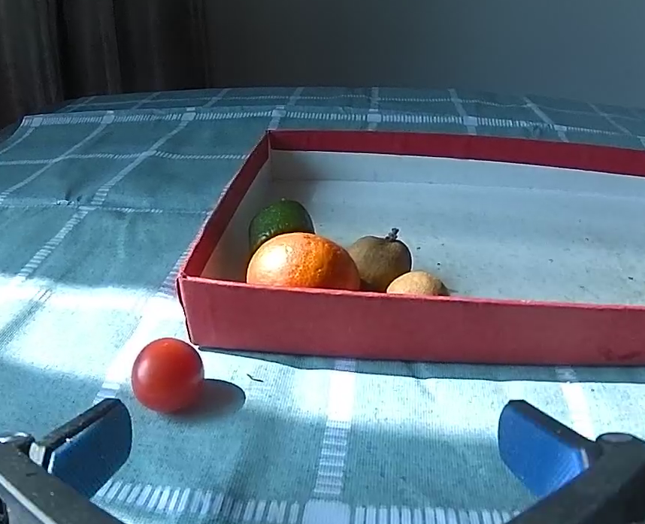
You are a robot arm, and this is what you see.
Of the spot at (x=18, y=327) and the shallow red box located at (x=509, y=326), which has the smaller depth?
That's the shallow red box located at (x=509, y=326).
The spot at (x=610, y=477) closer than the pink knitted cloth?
I don't see a pink knitted cloth.
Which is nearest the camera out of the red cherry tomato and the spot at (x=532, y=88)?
The red cherry tomato is in front.
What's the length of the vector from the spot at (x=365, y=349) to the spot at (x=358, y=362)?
roughly 7 millimetres
